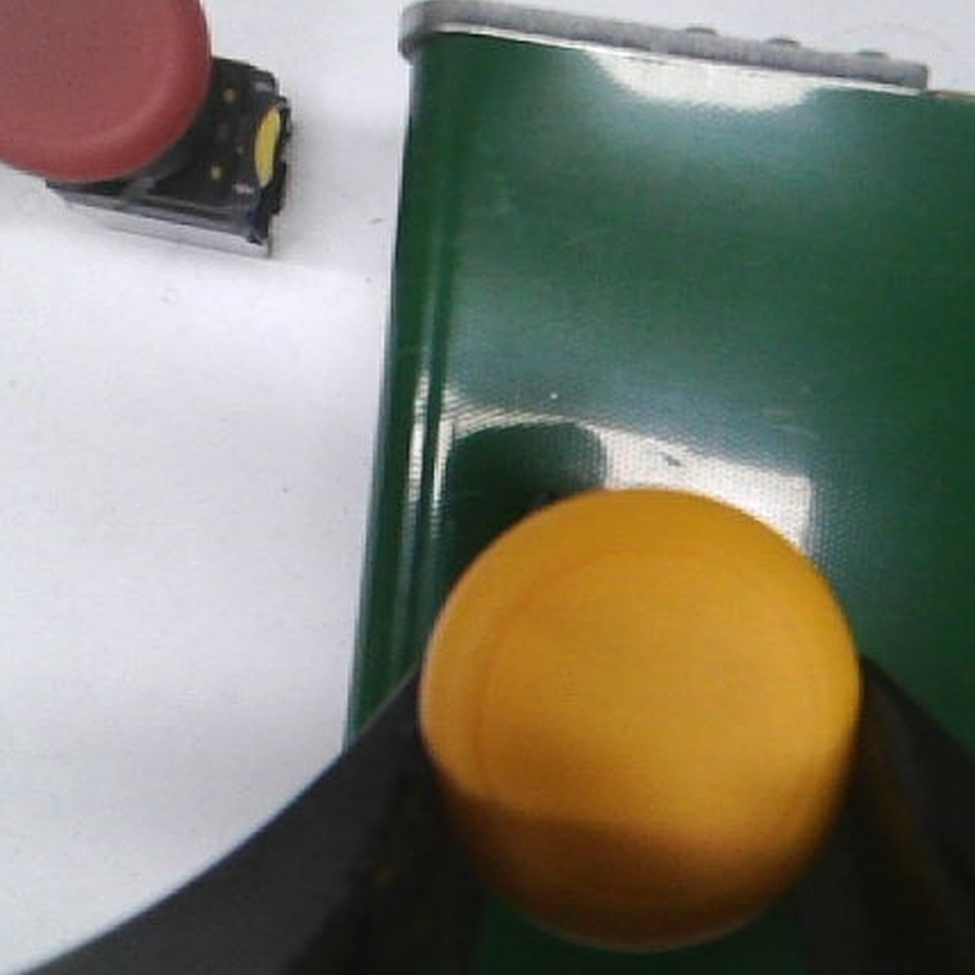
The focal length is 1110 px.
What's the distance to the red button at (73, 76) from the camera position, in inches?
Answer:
6.3 inches
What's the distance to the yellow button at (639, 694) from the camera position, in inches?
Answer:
4.0 inches
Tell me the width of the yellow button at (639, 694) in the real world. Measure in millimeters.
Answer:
41 millimeters
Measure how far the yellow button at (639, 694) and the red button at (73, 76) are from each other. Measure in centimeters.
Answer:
12.6 centimeters
